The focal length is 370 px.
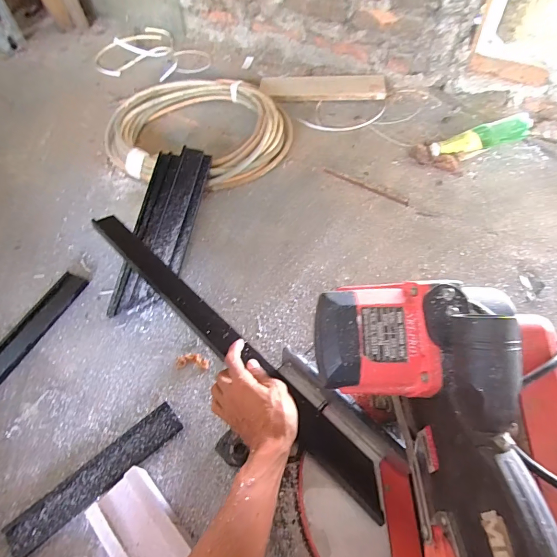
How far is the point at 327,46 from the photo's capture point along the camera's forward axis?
105.2 centimetres

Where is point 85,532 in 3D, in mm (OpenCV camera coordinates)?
(-253, 333, 481)

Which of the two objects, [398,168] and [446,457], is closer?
[446,457]

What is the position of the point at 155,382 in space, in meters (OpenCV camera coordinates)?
(-0.199, 0.168, 0.594)

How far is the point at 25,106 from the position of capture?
968mm

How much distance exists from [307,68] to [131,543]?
118.1 centimetres

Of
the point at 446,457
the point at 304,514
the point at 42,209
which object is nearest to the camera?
the point at 446,457

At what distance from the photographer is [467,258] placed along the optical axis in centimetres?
70.2

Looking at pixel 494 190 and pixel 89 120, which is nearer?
pixel 494 190

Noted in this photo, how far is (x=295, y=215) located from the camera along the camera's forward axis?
778mm

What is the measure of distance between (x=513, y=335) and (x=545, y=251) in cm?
55.9

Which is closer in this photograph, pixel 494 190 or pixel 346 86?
pixel 494 190

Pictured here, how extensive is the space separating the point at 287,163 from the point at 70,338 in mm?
590

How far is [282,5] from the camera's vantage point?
1.062 metres

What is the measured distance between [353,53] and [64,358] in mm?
1053

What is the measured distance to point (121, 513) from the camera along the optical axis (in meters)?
0.460

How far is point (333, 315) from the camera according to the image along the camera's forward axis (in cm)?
33.8

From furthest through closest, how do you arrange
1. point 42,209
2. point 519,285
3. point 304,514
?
1. point 42,209
2. point 519,285
3. point 304,514

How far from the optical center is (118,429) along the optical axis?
55.6 cm

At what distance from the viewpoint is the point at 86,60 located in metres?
1.164

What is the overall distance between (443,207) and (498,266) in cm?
16.7

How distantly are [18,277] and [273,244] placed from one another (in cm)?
49.1

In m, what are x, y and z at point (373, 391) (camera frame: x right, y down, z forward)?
(0.087, 0.103, 0.335)
